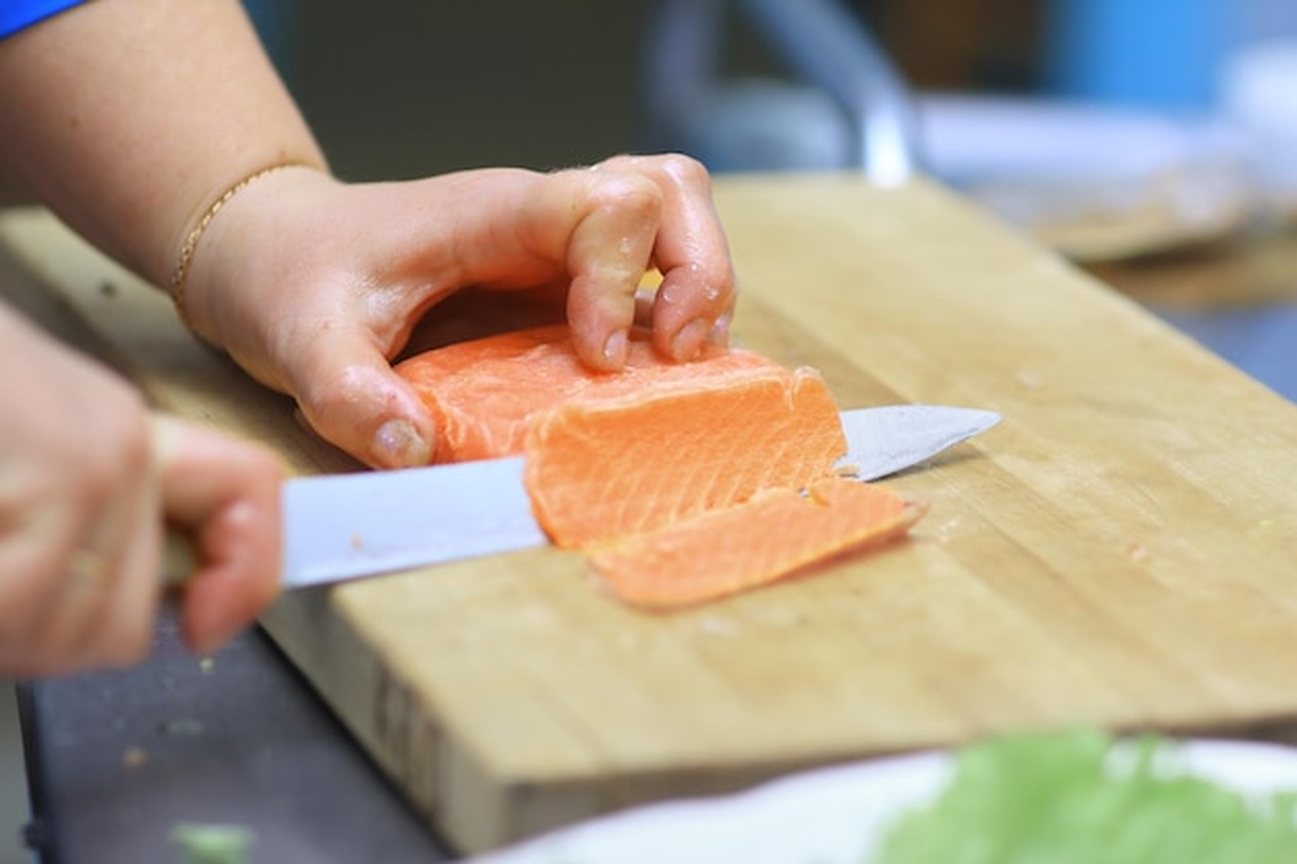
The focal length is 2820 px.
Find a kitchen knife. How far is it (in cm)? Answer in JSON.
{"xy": [502, 500], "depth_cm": 79.9}
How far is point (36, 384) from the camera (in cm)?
66.9
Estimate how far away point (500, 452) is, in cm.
82.1
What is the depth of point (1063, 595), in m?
0.792
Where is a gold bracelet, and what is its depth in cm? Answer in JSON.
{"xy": [204, 228], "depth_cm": 92.5}
